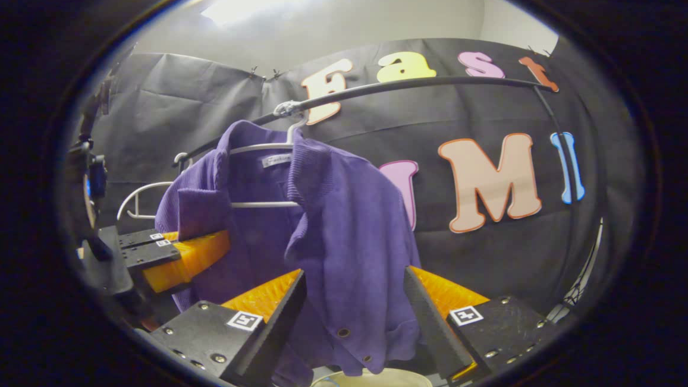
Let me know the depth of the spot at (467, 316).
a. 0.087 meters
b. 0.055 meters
b.
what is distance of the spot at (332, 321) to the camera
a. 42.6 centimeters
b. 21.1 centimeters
b.
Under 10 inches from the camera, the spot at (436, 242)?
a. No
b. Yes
a.
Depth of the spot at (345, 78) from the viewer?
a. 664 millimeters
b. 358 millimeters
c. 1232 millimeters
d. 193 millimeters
a.
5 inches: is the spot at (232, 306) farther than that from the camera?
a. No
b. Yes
a.
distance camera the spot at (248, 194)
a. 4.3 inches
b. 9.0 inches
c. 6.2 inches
b.
